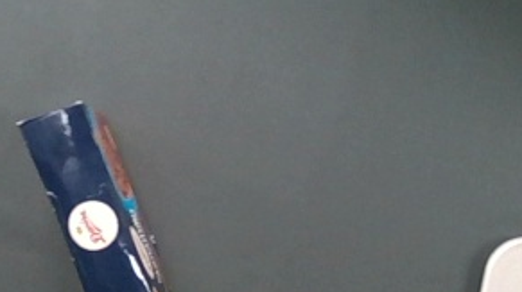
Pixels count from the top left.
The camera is 22.6 inches above the table.
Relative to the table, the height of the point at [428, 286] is 0.0 inches.
